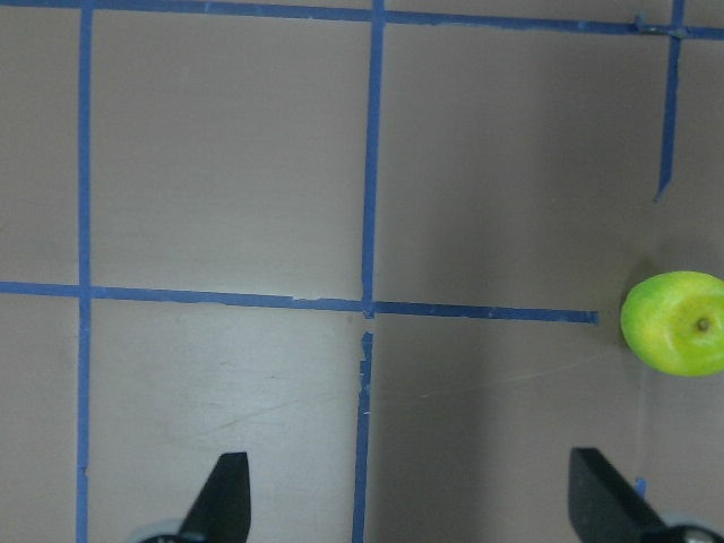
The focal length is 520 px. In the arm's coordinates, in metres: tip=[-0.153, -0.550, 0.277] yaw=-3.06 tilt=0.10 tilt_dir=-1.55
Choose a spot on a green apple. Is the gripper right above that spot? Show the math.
Green apple: at (672, 311)
Going straight down, the gripper lands at: (381, 336)
Gap right in the picture ~ 0.213 m
Gap up in the picture ~ 0.022 m
Picture right, in the arm's axes = (cos(yaw), sin(yaw)) = (cos(-3.06), sin(-3.06)) = (-0.997, -0.082)
Picture up, in the arm's axes = (-sin(yaw), cos(yaw)) = (0.082, -0.997)
Move = gap right * picture right + gap up * picture up = 0.213 * (-0.997, -0.082) + 0.022 * (0.082, -0.997) = (-0.211, -0.039) m
Goal = tip + move = (-0.153, -0.550) + (-0.211, -0.039) = (-0.364, -0.589) m
Distance to move = sqrt((-0.211)**2 + (-0.039)**2) = 0.215 m
Lined up (within 0.02 m)? 0.215 >= 0.02, so no
